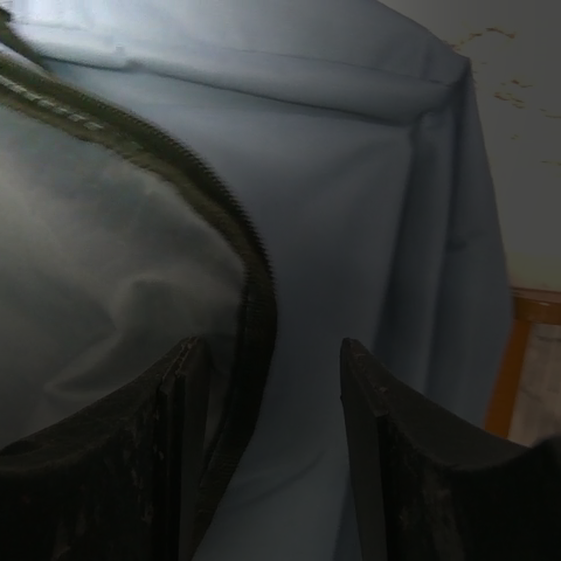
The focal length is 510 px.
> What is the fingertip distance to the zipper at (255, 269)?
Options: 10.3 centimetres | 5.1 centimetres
5.1 centimetres
